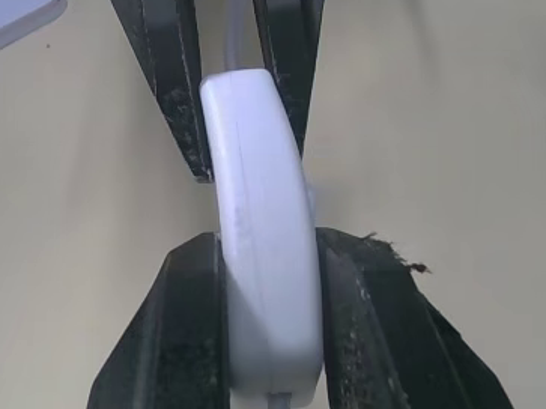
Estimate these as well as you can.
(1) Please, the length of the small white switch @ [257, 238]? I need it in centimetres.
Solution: 5 centimetres
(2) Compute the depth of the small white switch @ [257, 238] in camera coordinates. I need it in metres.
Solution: 0.08 metres
